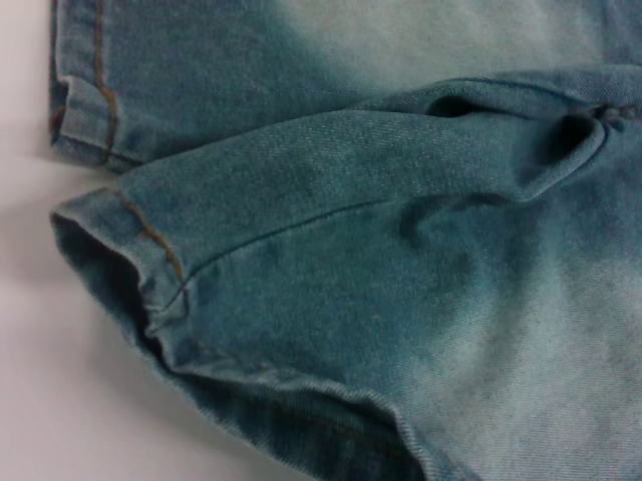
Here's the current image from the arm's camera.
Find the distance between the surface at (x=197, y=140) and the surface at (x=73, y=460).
4.5 inches
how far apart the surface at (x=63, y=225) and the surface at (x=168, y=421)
2.8 inches
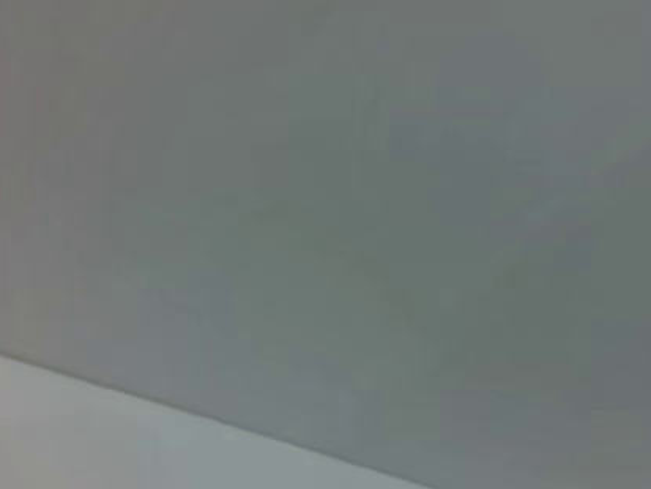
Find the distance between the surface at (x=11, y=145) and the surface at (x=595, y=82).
7.5 inches
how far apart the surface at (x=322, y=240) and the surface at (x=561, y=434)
7.3 inches
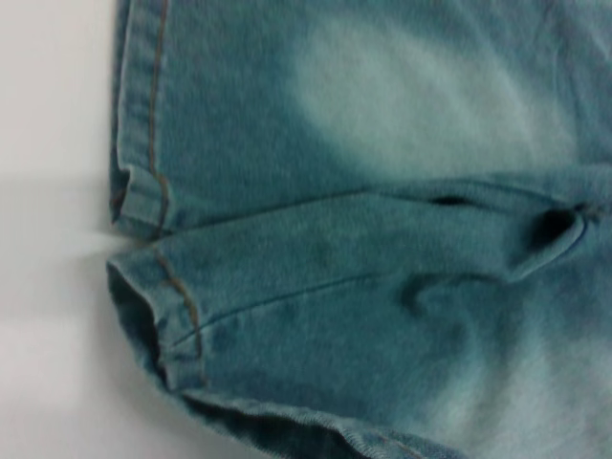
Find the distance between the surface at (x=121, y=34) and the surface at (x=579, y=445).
10.8 inches
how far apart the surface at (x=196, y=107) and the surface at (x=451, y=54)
6.0 inches
